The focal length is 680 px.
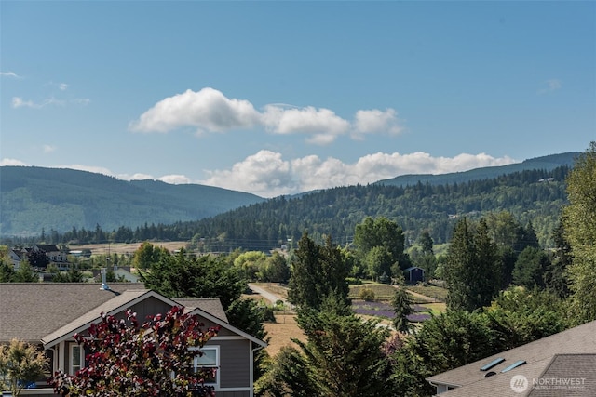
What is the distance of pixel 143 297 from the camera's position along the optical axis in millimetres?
25953

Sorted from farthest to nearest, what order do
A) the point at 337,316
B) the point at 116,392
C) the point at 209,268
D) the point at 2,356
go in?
1. the point at 209,268
2. the point at 337,316
3. the point at 2,356
4. the point at 116,392

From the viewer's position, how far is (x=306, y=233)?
76000 millimetres

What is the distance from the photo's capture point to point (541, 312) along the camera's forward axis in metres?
32.9

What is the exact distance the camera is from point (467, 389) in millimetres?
20078

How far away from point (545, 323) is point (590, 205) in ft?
40.8

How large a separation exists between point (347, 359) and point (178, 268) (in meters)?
13.9

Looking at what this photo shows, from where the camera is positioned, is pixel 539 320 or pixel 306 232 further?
pixel 306 232

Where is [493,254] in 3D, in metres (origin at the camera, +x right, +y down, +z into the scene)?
(21.08, 6.04, 74.00)

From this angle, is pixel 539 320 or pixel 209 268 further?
pixel 209 268

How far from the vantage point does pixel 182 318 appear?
14164 mm

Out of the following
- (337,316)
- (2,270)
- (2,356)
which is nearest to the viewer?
(2,356)

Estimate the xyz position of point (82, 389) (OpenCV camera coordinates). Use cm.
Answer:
(-418, 370, 1327)

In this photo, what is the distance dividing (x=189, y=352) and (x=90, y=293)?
732 inches

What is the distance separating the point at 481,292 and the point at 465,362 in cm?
4442

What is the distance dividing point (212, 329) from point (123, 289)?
65.1 feet

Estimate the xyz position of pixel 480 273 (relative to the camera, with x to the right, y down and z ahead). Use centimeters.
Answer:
(1939, 799, 7256)

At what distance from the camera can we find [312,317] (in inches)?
1155

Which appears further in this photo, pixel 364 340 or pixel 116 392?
pixel 364 340

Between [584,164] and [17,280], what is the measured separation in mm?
48601

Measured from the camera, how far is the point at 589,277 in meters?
39.0

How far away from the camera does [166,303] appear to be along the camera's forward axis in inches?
1033

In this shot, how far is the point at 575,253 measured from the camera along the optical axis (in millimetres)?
40750
